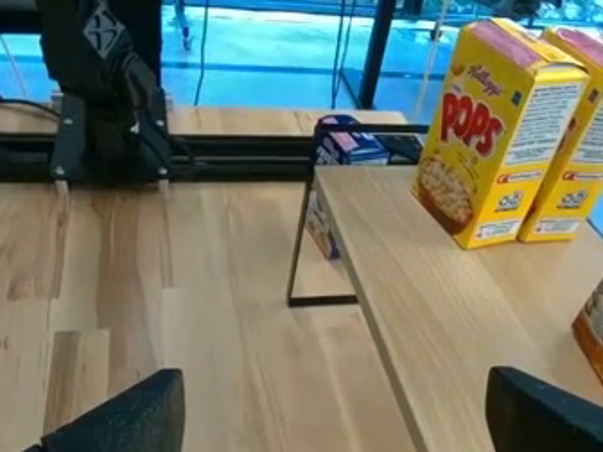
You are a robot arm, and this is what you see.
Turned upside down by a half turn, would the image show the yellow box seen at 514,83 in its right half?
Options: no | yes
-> no
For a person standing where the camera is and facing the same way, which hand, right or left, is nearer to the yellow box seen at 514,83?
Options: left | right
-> right
